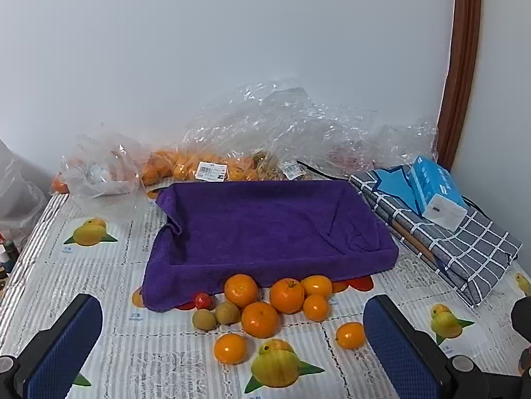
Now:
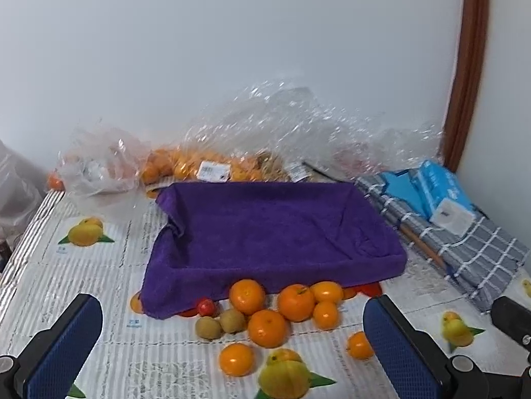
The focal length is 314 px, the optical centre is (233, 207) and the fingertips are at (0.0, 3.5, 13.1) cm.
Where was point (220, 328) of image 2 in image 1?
[215, 320]
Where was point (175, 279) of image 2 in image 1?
[174, 275]
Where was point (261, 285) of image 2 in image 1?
[253, 280]
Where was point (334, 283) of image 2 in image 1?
[323, 277]
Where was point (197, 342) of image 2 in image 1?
[194, 333]
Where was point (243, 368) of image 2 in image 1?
[237, 356]
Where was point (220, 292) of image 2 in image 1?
[216, 286]
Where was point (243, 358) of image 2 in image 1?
[236, 347]
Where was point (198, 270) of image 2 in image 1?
[196, 266]
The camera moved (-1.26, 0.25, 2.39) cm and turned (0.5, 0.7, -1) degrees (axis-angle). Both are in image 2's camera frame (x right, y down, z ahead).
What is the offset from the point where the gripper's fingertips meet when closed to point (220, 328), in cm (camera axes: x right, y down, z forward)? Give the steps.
Same point in image 1: (215, 320)
Lens distortion: small
With the camera's turn undone = (215, 320) rotated by (-0.5, -0.7, 1) degrees = (209, 323)
Disparity in x = 209 - 220 = -11 px
Pixels from centre = 209 - 233 = -24 px
Depth = (focal length · move right - pixels from centre · move ahead) / disparity = (314 · (-1.26) - (-24) · 2.39) / (-11) = (-395.64 - (-57.36)) / (-11) = -338.28 / (-11) = 30.8 cm
Right of the camera ≈ -1.4 cm
Down from the camera ≈ 12.5 cm
Offset = (right, down, depth) - fingertips = (-1.4, 12.5, 30.8) - (0.0, 3.5, 13.1) = (-1.4, 9.0, 17.7) cm
If I closed now, would that point be between the fingertips? no
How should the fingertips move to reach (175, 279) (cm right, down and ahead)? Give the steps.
Same point in image 1: (174, 275)
Lens distortion: small
With the camera's turn undone = (174, 275) rotated by (-0.5, -0.7, 1) degrees = (169, 277)
Disparity in x = 169 - 175 = -6 px, too small to triangulate
Depth ≈ 34.1 cm
Right of the camera ≈ -6.6 cm
Down from the camera ≈ 8.0 cm
Offset = (right, down, depth) - fingertips = (-6.6, 8.0, 34.1) - (0.0, 3.5, 13.1) = (-6.6, 4.5, 21.0) cm
If I closed now, would that point be between the fingertips? no
